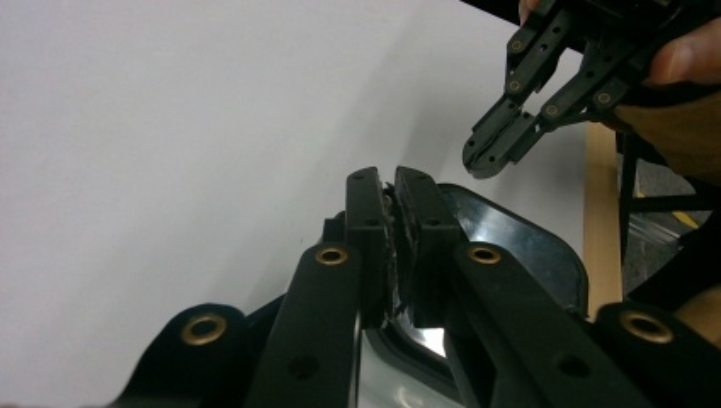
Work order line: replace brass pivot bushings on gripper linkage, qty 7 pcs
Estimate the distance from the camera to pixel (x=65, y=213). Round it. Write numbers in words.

twenty centimetres

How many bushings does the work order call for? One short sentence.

The work order calls for 7 pcs.

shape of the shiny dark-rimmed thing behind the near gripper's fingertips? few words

Roughly rectangular with rounded corners

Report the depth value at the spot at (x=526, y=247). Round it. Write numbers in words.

fifteen centimetres

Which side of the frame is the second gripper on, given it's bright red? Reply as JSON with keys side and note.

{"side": "right", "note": "the second gripper is black, not red"}

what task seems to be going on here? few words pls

Handling a shiny, dark-rimmed object with grippers

